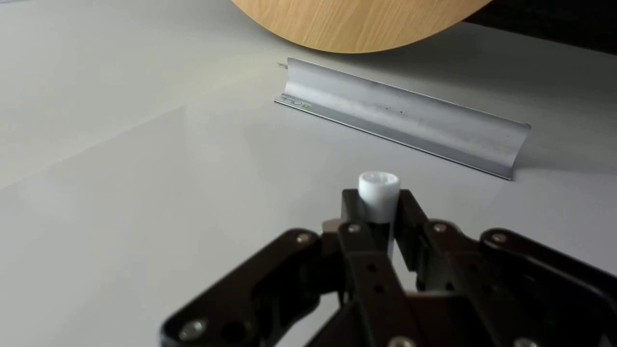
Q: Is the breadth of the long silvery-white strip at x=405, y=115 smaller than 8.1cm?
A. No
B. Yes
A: B
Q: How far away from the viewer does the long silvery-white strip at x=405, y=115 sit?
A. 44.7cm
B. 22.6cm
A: A
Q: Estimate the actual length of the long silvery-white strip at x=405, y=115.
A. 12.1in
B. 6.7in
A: A
